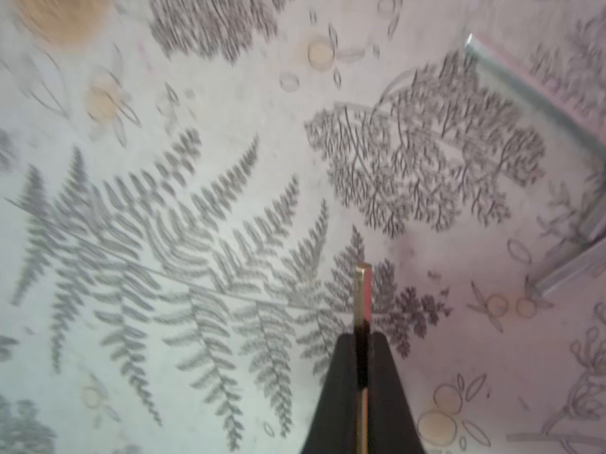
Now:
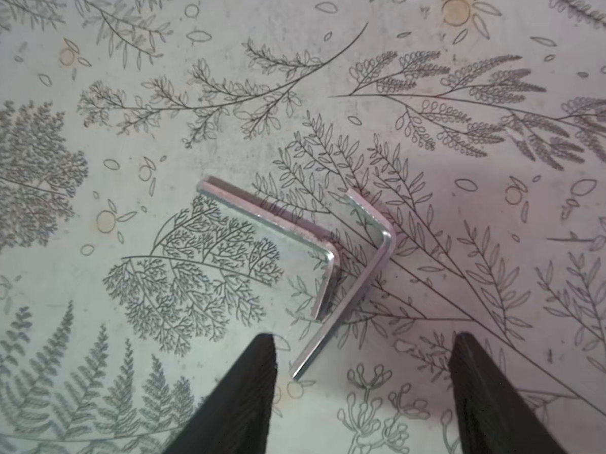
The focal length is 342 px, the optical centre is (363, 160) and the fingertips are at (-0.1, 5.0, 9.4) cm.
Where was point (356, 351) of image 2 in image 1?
out of view
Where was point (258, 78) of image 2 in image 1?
out of view
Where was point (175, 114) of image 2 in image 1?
out of view
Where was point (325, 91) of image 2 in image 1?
out of view
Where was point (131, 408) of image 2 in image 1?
[315, 279]
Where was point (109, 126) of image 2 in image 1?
out of view
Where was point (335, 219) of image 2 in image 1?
out of view
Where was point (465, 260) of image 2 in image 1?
out of view
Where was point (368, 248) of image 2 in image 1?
out of view
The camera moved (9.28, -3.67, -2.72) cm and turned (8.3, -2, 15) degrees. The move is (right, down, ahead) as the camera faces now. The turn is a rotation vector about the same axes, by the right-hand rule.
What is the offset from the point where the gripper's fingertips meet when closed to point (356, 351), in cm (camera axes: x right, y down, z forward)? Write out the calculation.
Same point in image 1: out of view, so can't triangulate
Depth by eye ≈ 12.5 cm
Right of the camera ≈ -0.3 cm
Down from the camera ≈ 6.6 cm
Offset = (right, down, depth) - fingertips = (-0.3, 6.6, 12.5) - (-0.1, 5.0, 9.4) = (-0.2, 1.6, 3.1) cm
Between the fingers? no
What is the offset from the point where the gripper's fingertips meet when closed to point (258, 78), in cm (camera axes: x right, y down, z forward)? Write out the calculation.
Same point in image 1: out of view, so can't triangulate
Depth by eye ≈ 13.9 cm
Right of the camera ≈ -4.3 cm
Down from the camera ≈ -3.1 cm
Offset = (right, down, depth) - fingertips = (-4.3, -3.1, 13.9) - (-0.1, 5.0, 9.4) = (-4.2, -8.1, 4.5) cm
Between the fingers? no
